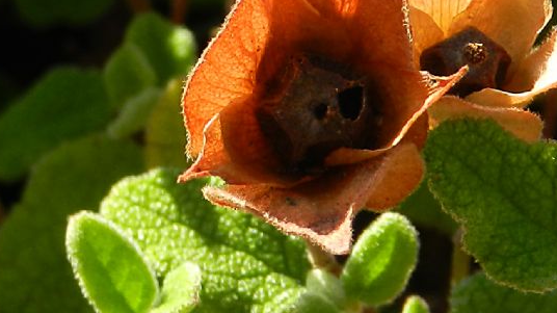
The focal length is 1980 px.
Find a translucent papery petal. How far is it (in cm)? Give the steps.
Location: (329, 198)
Edges: (208, 198), (421, 177)
Span in pixels = sqrt((421 - 208)**2 + (198 - 177)**2) = 214 px
Actual span ~ 1.5 cm
Distance = focal length * actual span / span in pixels = 1980 * 1.5 / 214 = 13.9 cm
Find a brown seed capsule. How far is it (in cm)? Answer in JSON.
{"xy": [469, 56], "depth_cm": 14.7}
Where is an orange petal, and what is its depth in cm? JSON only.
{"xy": [234, 52], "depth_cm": 13.6}
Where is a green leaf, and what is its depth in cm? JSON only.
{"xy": [49, 256], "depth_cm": 18.0}
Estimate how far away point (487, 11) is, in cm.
14.9
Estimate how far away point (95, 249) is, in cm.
14.8
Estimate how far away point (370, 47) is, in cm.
14.2
